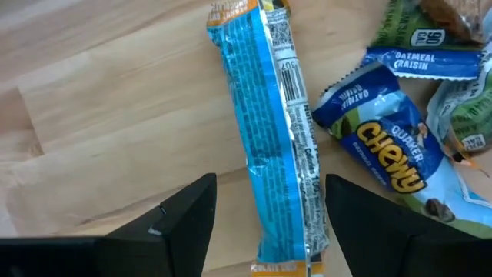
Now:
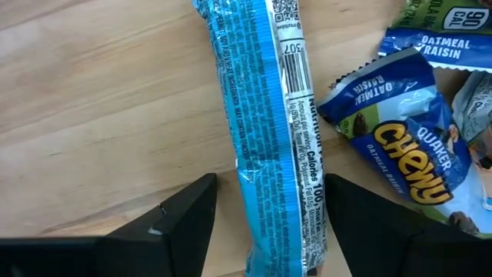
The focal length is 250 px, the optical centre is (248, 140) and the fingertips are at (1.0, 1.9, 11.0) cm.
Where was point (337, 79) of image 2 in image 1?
[325, 89]
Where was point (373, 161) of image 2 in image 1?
[359, 157]
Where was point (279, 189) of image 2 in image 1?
[282, 181]
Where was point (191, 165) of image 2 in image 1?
[206, 164]
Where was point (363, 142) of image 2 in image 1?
[349, 141]
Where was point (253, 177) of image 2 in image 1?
[260, 171]
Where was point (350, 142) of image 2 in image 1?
[339, 142]
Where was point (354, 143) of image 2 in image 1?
[343, 142]
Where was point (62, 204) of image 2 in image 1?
[100, 198]
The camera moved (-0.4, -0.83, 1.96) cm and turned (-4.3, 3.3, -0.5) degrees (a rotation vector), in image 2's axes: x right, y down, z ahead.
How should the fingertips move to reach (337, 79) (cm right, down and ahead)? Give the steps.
Match in image 1: (325, 89)
Lens distortion: small
Without the rotation = (325, 89) rotated by (4.3, -3.3, 0.5) degrees = (311, 71)
Parallax in x = 311 − 337 = -26 px
Pixels from centre = 311 − 248 = 63 px
Depth = (focal length × move right − pixels from centre × move ahead) / parallax = (250 × (-0.4) − 63 × 1.96) / (-26) = (-100 − 123.48) / (-26) = -223.48 / (-26) = 8.6 cm
Right of the camera = (x − centre x) × depth / focal length = (337 − 248) × 8.6 / 250 = 3.1 cm
Down from the camera = (y − centre y) × depth / focal length = (79 − 140) × 8.6 / 250 = -2.1 cm
Offset = (right, down, depth) − fingertips = (3.1, -2.1, 8.6) − (1.0, 1.9, 11.0) = (2.1, -4.0, -2.4) cm
Would closing now pinch that exact spot? no
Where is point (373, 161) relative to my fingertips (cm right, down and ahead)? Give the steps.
Match in image 1: (359, 157)
Lens distortion: small
Without the rotation = (359, 157) rotated by (4.3, -3.3, 0.5) degrees = (342, 139)
Parallax in x = 342 − 373 = -31 px
Pixels from centre = 342 − 248 = 94 px
Depth = (focal length × move right − pixels from centre × move ahead) / parallax = (250 × (-0.4) − 94 × 1.96) / (-31) = (-100 − 184.24) / (-31) = -284.24 / (-31) = 9.2 cm
Right of the camera = (x − centre x) × depth / focal length = (373 − 248) × 9.2 / 250 = 4.6 cm
Down from the camera = (y − centre y) × depth / focal length = (161 − 140) × 9.2 / 250 = 0.8 cm
Offset = (right, down, depth) − fingertips = (4.6, 0.8, 9.2) − (1.0, 1.9, 11.0) = (3.6, -1.1, -1.8) cm
Would closing now pinch that exact spot? maybe
